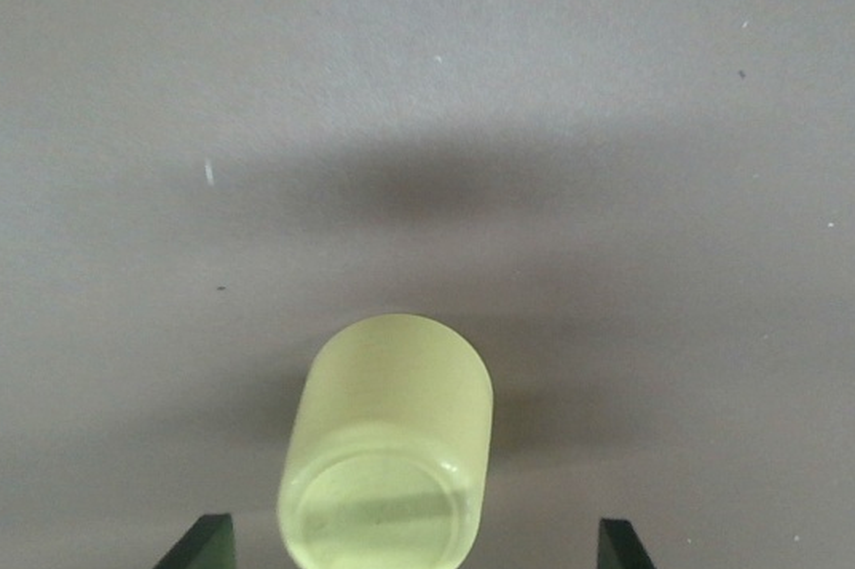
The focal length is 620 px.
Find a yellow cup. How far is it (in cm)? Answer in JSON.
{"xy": [386, 461], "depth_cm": 16.4}
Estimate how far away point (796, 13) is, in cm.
21.7
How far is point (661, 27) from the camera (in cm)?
21.7
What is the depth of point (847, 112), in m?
0.226
